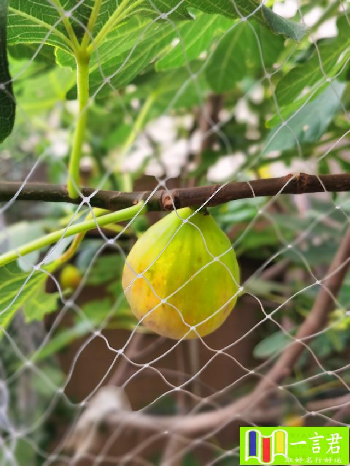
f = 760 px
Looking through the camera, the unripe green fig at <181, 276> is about 11.5 in away.
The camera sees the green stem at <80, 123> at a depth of 11.9 in.
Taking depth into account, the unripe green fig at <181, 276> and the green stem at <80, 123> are 2.9 in apart.
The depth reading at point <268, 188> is 11.3 in.
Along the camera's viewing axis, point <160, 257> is 11.6 in out.
